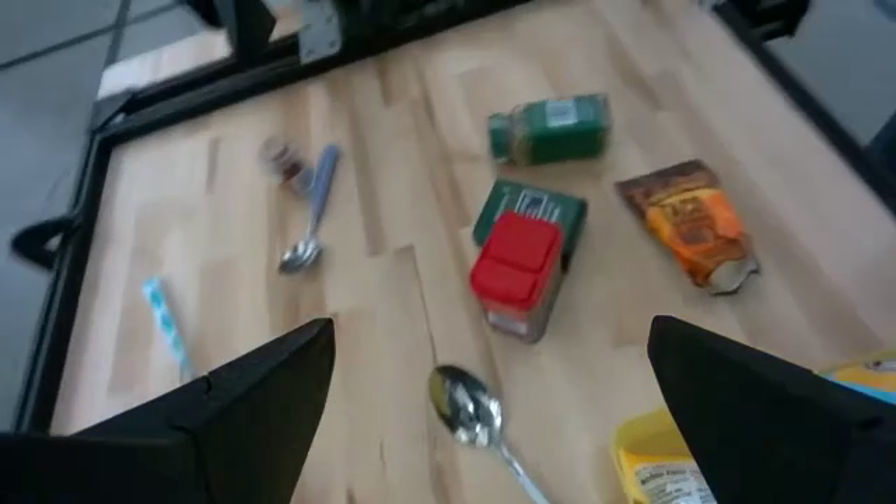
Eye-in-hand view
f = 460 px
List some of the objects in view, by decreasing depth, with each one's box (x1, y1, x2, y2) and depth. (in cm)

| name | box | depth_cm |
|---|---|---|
| blue striped straw | [143, 277, 193, 379] | 44.4 |
| small glass bottle | [259, 137, 314, 196] | 43.6 |
| metal spoon | [279, 144, 340, 274] | 42.7 |
| green spice jar | [489, 94, 612, 165] | 38.8 |
| dark green box | [473, 179, 588, 272] | 36.6 |
| orange snack bag | [616, 160, 759, 294] | 36.6 |
| metal spoon | [428, 365, 549, 504] | 32.1 |
| red spice container | [470, 211, 563, 343] | 29.1 |
| yellow container | [610, 409, 692, 504] | 26.3 |

